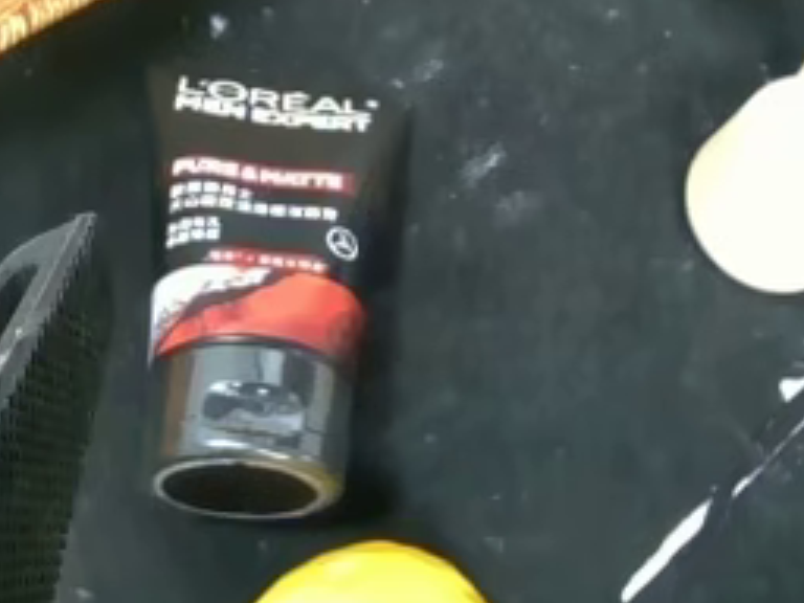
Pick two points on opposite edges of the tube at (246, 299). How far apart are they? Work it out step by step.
Real size ≈ 5.1 cm
Opposite edges: (154, 289), (363, 312)
Apparent size = √((363 − 154)² + (312 − 289)²) = 210 px
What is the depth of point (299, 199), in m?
0.264
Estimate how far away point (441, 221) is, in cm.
29.8
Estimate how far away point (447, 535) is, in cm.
27.0
